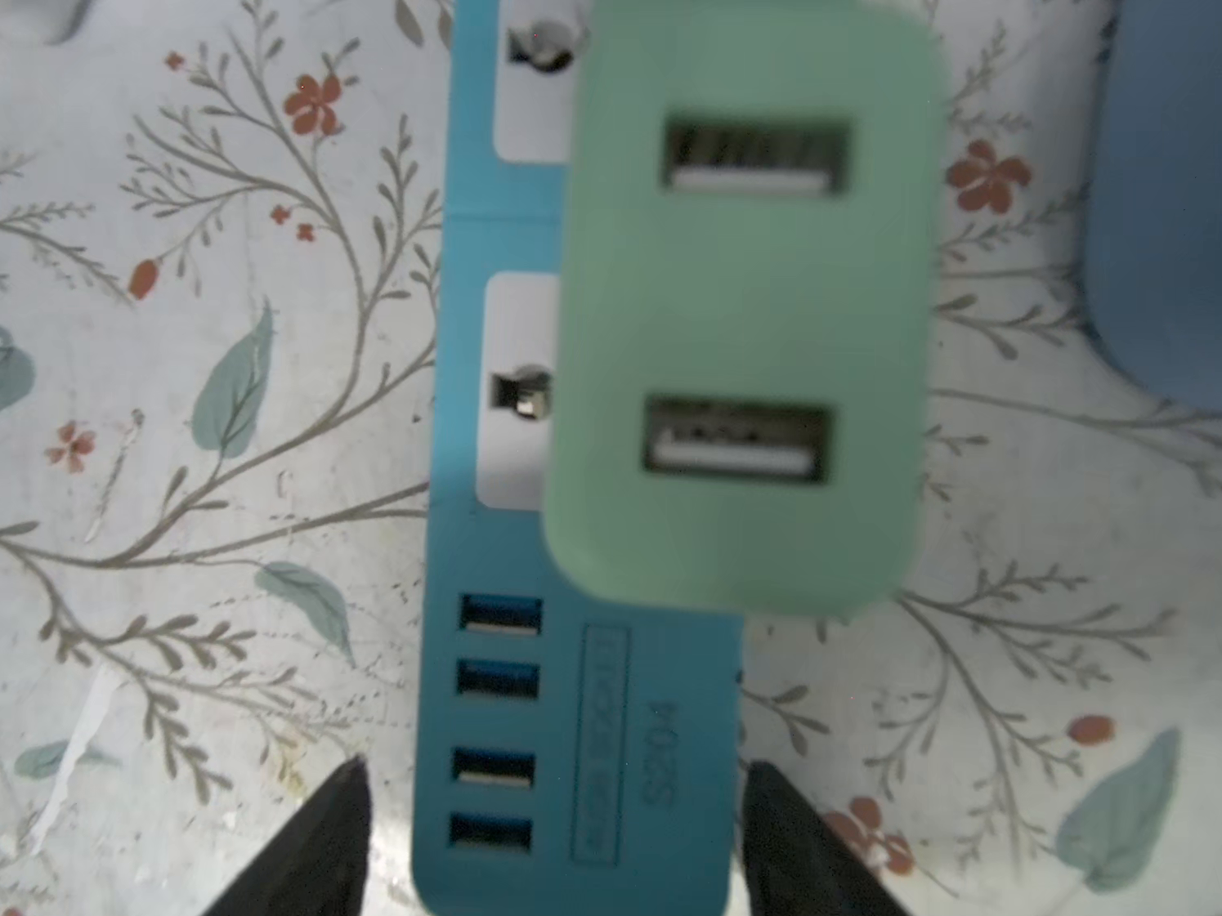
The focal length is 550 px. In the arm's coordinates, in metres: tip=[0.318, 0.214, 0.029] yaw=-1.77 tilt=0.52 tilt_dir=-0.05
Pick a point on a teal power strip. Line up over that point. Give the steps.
Teal power strip: at (651, 679)
Going straight down, the gripper lands at: (551, 791)
Gap right in the picture ≈ 0.015 m
Gap up in the picture ≈ 0.021 m
Picture right, in the arm's axes = (cos(yaw), sin(yaw)) = (cos(-1.77), sin(-1.77)) = (-0.198, -0.980)
Picture up, in the arm's axes = (-sin(yaw), cos(yaw)) = (0.980, -0.198)
Move = gap right · picture right + gap up · picture up = 0.015 · (-0.198, -0.980) + 0.021 · (0.980, -0.198) = (0.018, -0.019) m
Goal = tip + move = (0.318, 0.214) + (0.018, -0.019) = (0.336, 0.195) m
Distance to move = √(0.018² + (-0.019)²) = 0.026 m
Lined up before moving (within 0.02 m)? 0.026 ≥ 0.02, so no
